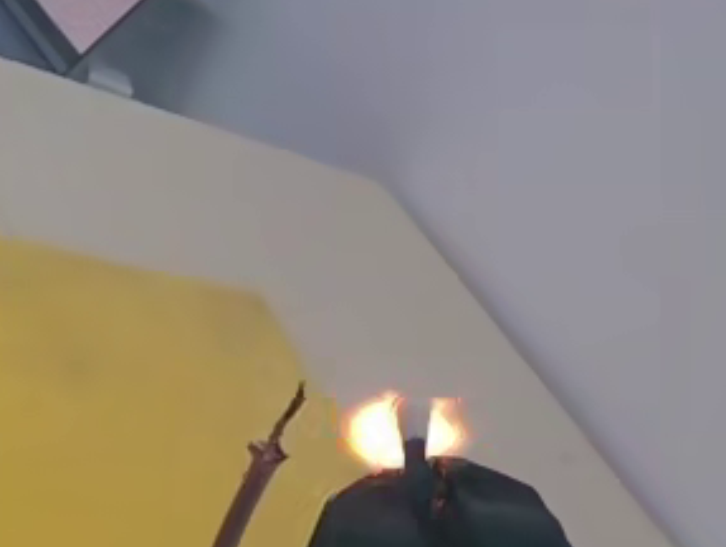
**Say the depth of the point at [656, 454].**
It's 25.9 in away.

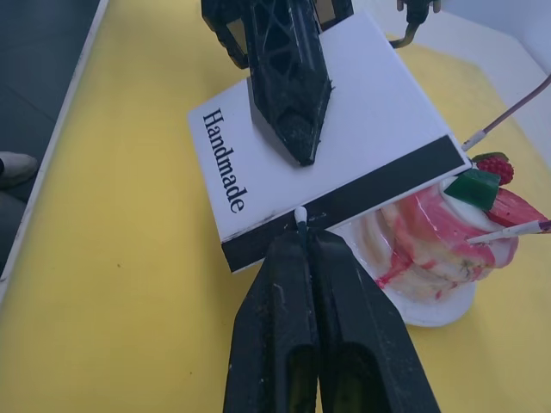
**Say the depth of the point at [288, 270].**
It's 2.9 in away.

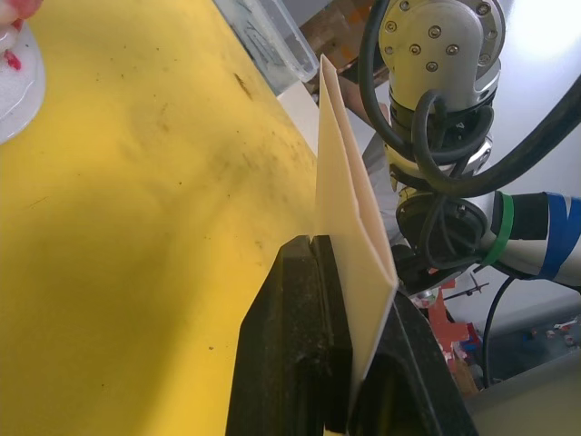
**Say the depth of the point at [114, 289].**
It's 5.8 in away.

